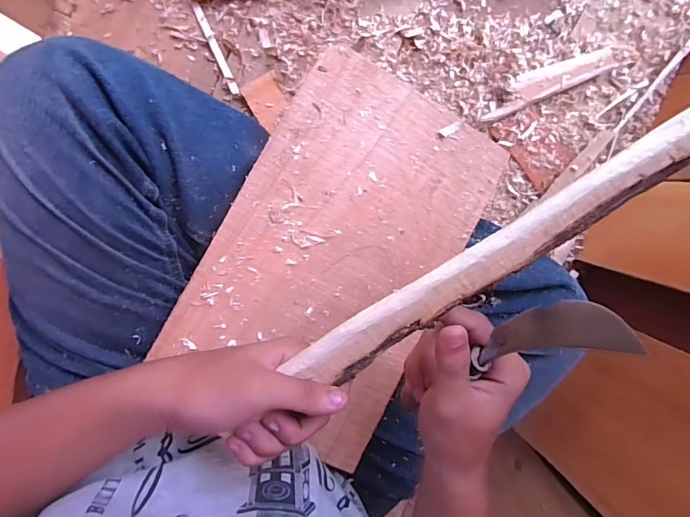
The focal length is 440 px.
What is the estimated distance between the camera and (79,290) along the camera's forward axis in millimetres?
348

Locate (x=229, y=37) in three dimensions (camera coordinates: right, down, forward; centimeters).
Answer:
(-13.7, -26.1, 52.0)

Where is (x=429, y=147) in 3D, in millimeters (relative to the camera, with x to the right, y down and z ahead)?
(76, -100, 398)

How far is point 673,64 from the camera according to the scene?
553 mm

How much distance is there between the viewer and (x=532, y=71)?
54.5cm

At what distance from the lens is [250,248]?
36.6 centimetres

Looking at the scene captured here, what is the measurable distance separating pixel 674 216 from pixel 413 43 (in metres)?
0.357

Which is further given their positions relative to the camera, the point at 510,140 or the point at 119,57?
the point at 510,140

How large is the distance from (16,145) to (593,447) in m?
0.572

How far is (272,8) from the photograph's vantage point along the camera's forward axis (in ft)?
1.703

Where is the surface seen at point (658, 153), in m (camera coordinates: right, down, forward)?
(0.160, -0.053, 0.225)

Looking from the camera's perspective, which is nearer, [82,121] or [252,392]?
[252,392]

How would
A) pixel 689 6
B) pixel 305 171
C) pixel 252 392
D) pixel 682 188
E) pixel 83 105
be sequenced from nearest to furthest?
1. pixel 252 392
2. pixel 83 105
3. pixel 305 171
4. pixel 682 188
5. pixel 689 6

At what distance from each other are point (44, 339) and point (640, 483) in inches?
21.17

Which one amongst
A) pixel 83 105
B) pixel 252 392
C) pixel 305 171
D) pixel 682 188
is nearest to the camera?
pixel 252 392

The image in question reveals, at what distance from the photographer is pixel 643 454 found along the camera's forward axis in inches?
15.87

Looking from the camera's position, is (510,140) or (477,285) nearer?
(477,285)

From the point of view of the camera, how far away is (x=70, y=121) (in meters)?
0.303

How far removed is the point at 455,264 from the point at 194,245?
0.766 ft

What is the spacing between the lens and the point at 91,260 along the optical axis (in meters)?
0.342

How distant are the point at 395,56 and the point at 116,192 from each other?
14.59 inches

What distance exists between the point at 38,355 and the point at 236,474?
0.213 m

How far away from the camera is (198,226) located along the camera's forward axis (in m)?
0.366
